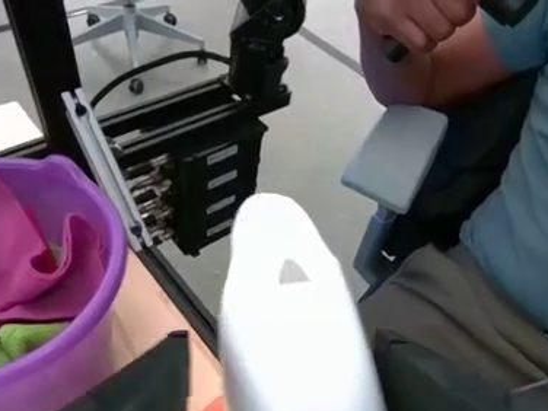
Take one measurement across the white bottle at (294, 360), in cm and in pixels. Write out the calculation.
True size ≈ 2.9 cm
Endpoints: (223, 365), (370, 356)
Apparent size = √((370 - 223)² + (365 - 356)²) = 147 px
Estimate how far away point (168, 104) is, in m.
0.551
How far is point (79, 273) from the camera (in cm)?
28.1
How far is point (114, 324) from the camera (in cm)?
38.8
